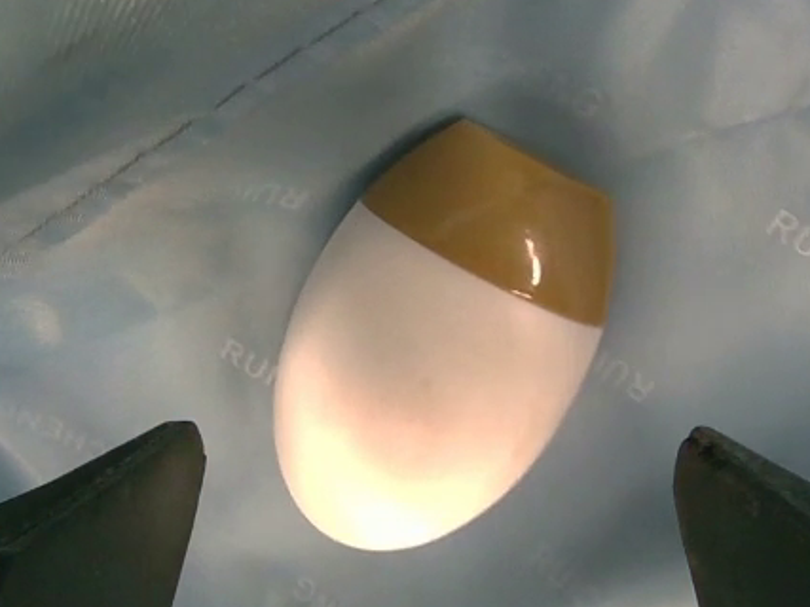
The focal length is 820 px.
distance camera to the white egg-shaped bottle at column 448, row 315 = 0.16 meters.
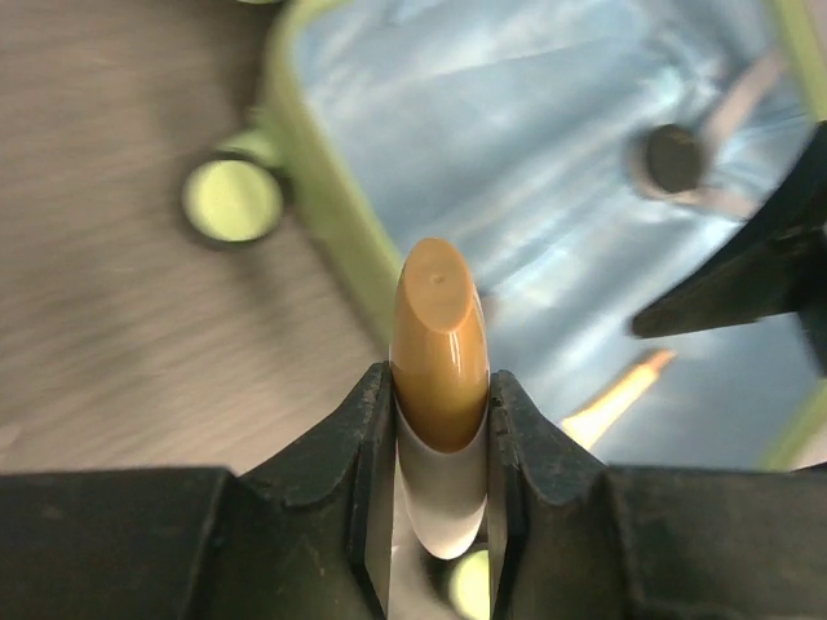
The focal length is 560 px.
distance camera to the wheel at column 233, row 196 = 0.31 meters.
